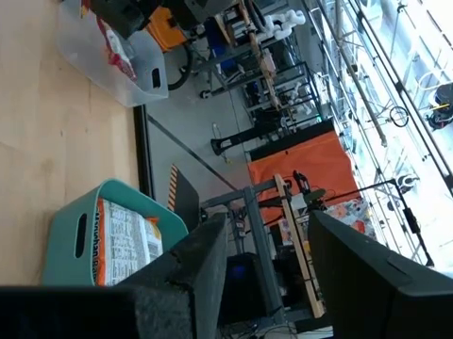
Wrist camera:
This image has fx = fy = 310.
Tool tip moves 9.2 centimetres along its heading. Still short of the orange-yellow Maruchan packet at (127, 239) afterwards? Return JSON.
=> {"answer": true}
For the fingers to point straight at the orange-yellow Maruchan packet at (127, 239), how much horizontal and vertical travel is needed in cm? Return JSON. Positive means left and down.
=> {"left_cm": 14.2, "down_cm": 15.0}
